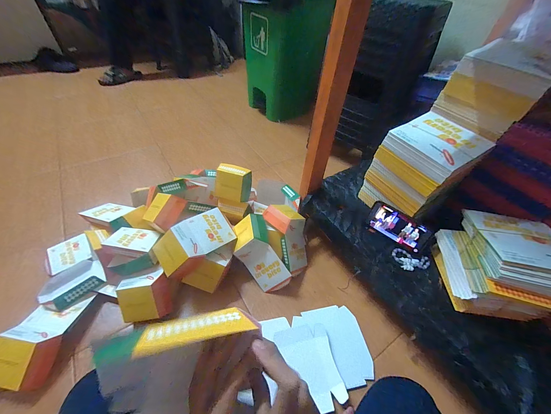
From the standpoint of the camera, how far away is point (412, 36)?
74.7 centimetres

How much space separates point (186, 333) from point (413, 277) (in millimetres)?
555

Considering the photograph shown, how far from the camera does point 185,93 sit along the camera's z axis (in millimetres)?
1684

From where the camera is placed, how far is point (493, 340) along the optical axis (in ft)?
1.600

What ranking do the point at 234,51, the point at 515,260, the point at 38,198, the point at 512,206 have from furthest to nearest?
the point at 234,51
the point at 38,198
the point at 512,206
the point at 515,260

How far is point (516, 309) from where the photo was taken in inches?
19.03

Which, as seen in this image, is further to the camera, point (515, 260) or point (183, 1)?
point (183, 1)

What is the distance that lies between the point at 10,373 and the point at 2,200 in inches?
27.73

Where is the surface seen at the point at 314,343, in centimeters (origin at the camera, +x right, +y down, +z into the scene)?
(9.9, 34.7, 59.2)

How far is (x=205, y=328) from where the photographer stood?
22.6cm

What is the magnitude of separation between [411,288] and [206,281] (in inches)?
19.92

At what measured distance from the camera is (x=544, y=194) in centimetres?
52.4

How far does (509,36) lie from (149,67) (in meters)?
2.053

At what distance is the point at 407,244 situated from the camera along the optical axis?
621 mm

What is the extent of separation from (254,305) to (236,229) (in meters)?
0.222

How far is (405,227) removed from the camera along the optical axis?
24.47 inches

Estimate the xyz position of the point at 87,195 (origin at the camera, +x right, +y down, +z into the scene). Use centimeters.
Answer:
(-72.2, -4.2, 89.3)

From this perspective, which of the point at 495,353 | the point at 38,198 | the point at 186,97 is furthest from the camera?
the point at 186,97

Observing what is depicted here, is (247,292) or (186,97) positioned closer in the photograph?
(247,292)

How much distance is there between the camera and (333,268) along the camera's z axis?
0.767 m

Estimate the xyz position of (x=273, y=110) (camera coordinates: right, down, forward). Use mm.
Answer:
(-9, -566, 1371)

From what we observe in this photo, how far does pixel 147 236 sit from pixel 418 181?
2.356 ft

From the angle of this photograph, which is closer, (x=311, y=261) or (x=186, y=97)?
(x=311, y=261)
